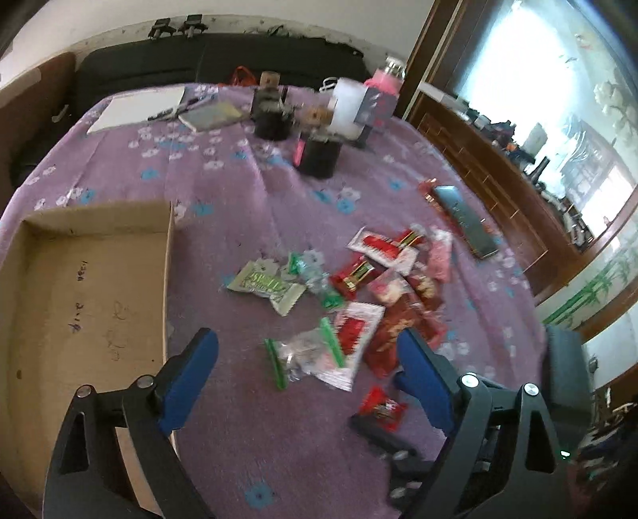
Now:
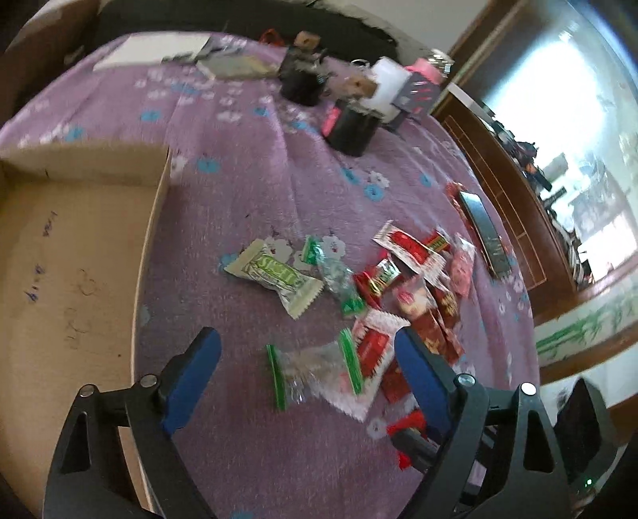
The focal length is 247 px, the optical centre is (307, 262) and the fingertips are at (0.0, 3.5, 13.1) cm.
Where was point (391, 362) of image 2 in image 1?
[370, 341]
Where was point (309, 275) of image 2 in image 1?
[293, 282]
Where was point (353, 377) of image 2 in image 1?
[336, 356]
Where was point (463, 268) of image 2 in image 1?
[440, 256]
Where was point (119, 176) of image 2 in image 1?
[134, 227]
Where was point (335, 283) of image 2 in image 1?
[315, 285]
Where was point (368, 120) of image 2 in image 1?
[330, 146]
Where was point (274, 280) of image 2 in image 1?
[264, 289]
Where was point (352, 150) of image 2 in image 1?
[322, 173]
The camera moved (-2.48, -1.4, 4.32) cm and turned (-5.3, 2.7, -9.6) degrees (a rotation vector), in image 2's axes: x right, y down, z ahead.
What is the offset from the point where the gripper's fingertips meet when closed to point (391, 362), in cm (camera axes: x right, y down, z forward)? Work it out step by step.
Same point in image 1: (370, 341)
Lens distortion: too large to triangulate
Estimated depth ~ 15.5 cm
Right of the camera ~ 5.9 cm
Down from the camera ~ 7.0 cm
From the fingertips = (right, down, depth) - fingertips = (5.9, 7.0, 15.5) - (0.0, 3.5, 13.1) = (5.9, 3.5, 2.4) cm
Would the fingertips close on that exact spot? no
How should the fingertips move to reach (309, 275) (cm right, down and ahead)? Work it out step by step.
Same point in image 1: (293, 282)
Lens distortion: small
Corrected for the turn = (293, 282) rotated by (5.3, -2.7, 9.6) degrees = (280, 256)
Shift in x = 280 - 309 = -29 px
Pixels from centre = 280 - 307 = -27 px
Depth = (focal length * move right - pixels from centre * move ahead) / shift = (247 * (-2.48) - (-27) * 4.32) / (-29) = (-612.56 - (-116.64)) / (-29) = -495.92 / (-29) = 17.1 cm
Right of the camera = (x - centre x) * depth / focal length = (309 - 307) * 17.1 / 247 = 0.1 cm
Down from the camera = (y - centre y) * depth / focal length = (275 - 262) * 17.1 / 247 = 0.9 cm
From the fingertips = (right, down, depth) - fingertips = (0.1, 0.9, 17.1) - (0.0, 3.5, 13.1) = (0.1, -2.6, 4.0) cm
Would the fingertips close on that exact spot? no
